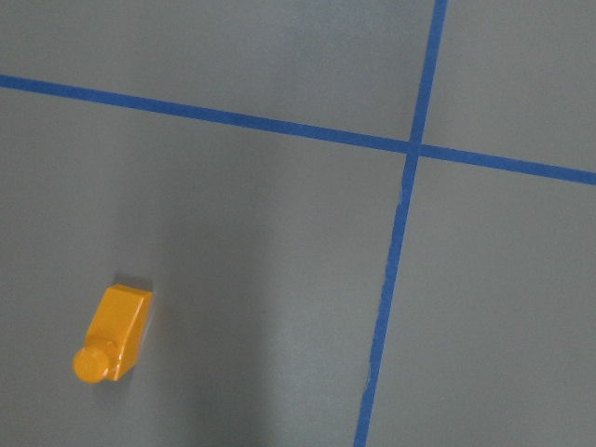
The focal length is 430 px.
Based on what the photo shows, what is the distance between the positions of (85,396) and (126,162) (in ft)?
0.656

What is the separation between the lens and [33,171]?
1.166 ft

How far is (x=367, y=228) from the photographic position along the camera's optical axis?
0.355 meters

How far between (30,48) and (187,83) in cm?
13.3

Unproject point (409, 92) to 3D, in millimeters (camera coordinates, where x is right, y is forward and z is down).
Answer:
(90, 350, -105)

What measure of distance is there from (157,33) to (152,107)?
0.060m

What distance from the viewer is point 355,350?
1.177ft

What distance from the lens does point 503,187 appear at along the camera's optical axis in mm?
353

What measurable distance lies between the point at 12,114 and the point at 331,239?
283 mm

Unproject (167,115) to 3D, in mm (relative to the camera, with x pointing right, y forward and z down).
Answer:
(-108, 353, -87)

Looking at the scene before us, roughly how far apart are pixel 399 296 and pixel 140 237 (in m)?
0.221

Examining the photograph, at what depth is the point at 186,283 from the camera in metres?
0.358

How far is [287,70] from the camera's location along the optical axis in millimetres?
351

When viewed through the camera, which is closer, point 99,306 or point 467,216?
point 99,306

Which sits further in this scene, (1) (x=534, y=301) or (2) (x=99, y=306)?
(1) (x=534, y=301)

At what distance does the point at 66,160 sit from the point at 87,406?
207 millimetres

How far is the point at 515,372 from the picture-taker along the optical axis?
0.359 m

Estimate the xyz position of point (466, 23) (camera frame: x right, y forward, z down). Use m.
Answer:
(0.135, 0.347, -0.160)

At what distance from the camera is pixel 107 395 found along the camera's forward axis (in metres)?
0.362

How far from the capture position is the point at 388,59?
0.349m

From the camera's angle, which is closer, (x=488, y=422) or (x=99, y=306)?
(x=99, y=306)
